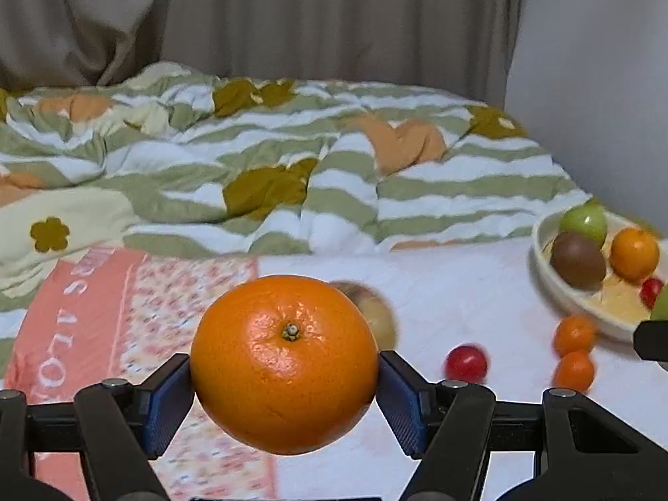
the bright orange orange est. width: 2.1 in
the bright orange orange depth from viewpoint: 5.0 in
